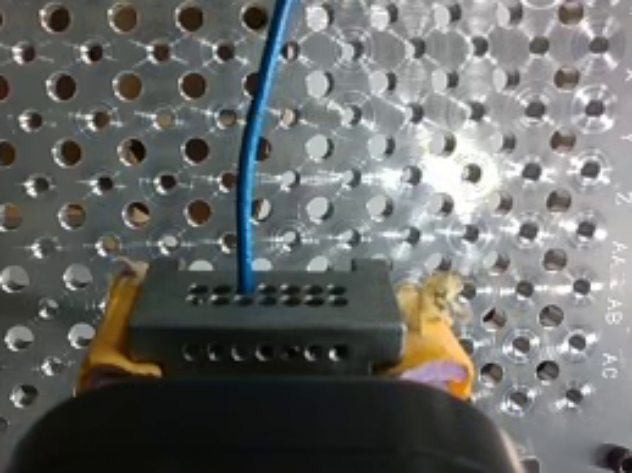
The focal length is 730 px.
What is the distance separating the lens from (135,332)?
11.1 cm

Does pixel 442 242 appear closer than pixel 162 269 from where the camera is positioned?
No

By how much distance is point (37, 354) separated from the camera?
0.236 m

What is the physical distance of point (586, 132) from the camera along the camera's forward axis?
25.2cm

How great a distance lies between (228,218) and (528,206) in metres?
0.101

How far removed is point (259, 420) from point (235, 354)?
33 mm

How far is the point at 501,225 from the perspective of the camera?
253 mm

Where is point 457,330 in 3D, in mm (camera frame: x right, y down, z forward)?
(49, 33, 258)

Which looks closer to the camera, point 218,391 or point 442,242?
point 218,391

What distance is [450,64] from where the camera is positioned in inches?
9.47

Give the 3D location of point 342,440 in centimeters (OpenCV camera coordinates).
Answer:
(0.3, 2.2, 7.8)

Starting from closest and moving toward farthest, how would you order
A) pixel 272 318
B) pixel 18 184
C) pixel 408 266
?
pixel 272 318 < pixel 18 184 < pixel 408 266

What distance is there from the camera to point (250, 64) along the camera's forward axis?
230 mm

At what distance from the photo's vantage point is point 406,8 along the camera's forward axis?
9.25 inches

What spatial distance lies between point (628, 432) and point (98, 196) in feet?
0.678

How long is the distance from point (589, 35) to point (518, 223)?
0.209 ft

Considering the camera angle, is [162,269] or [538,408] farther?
[538,408]

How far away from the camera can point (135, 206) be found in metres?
0.235

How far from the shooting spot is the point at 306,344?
0.371ft

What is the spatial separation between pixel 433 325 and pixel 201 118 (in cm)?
13.2

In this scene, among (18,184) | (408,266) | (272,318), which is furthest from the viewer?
(408,266)

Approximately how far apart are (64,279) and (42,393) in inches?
1.60

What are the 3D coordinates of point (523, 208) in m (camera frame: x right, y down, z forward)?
(0.070, -0.009, 0.253)
